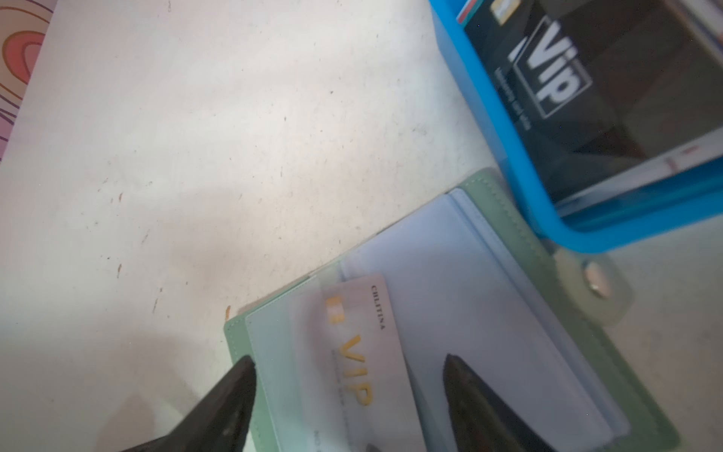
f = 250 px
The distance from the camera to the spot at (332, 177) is 14.9 cm.
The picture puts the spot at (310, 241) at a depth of 14.6 cm.
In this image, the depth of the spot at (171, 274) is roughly 18.1 cm.
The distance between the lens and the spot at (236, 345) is 13.9 cm.
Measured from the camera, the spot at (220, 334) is 15.6 cm away.
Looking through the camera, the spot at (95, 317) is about 20.4 cm away.
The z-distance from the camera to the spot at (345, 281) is 13.2 cm.
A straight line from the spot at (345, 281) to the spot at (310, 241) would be 3.1 cm long.
